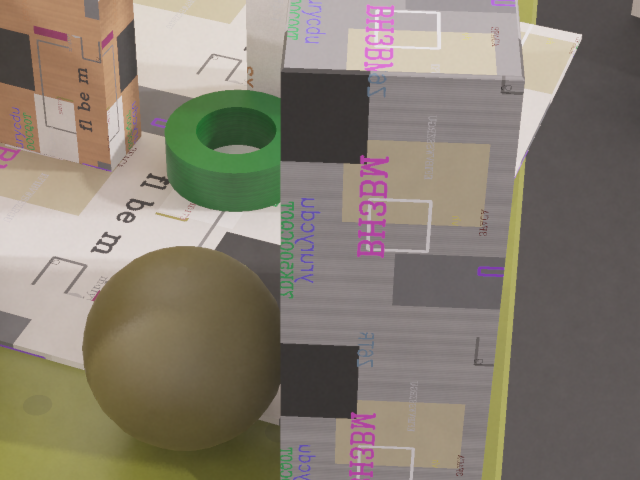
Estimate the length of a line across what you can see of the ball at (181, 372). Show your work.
True size ≈ 6.5 cm
Opposite edges: (181, 246), (181, 450)
Size in the image = 450 - 246 = 204 px
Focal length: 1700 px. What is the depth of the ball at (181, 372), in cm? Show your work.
Distance = focal length × true size / size in the image = 1700 × 6.5 / 204 = 54.2 cm
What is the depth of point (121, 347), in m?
0.53
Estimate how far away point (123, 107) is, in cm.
67.7
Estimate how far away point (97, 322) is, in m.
0.54
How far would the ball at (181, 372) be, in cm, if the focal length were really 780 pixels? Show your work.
Distance = focal length × true size / size in the image = 780 × 6.5 / 204 = 24.9 cm
